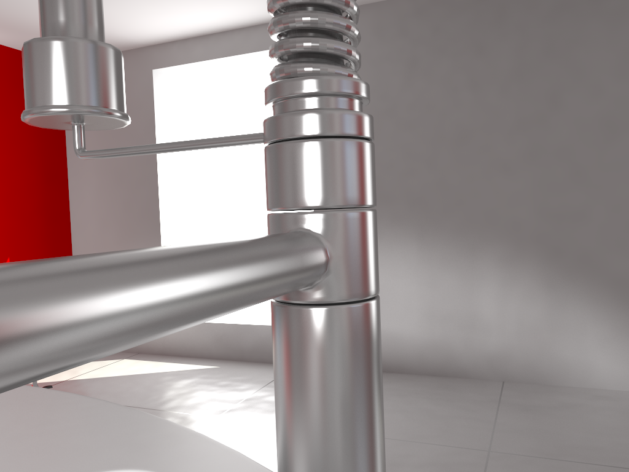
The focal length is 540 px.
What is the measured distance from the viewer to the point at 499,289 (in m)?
3.56

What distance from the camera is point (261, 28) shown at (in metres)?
4.13

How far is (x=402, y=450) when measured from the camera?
261 cm

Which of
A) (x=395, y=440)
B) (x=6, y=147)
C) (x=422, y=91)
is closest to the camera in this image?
(x=395, y=440)

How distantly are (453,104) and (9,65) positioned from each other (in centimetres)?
353

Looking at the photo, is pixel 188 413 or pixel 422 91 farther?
pixel 422 91

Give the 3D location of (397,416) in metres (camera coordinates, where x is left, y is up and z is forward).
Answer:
(-0.46, -1.01, 3.04)

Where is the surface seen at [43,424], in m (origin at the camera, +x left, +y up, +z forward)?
(0.36, -0.25, 0.72)

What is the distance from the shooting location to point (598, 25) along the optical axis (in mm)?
3271

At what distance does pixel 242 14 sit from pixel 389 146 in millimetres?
1421

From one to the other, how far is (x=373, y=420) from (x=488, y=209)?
11.7 ft

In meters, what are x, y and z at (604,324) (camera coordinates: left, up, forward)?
(-1.78, -0.54, 3.34)

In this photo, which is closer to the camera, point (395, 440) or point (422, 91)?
point (395, 440)

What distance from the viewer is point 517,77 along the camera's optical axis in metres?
3.46

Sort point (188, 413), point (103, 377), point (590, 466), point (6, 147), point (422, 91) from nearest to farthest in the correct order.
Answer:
point (590, 466)
point (188, 413)
point (422, 91)
point (103, 377)
point (6, 147)

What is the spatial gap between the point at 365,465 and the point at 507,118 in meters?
3.62

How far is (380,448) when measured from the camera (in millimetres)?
197

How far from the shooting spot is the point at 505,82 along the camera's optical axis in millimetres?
3486

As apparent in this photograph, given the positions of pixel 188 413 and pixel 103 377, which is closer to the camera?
pixel 188 413

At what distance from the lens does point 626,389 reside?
10.9 ft

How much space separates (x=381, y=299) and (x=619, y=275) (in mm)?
1499

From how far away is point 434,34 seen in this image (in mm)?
3641

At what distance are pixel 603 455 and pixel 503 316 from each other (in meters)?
1.18
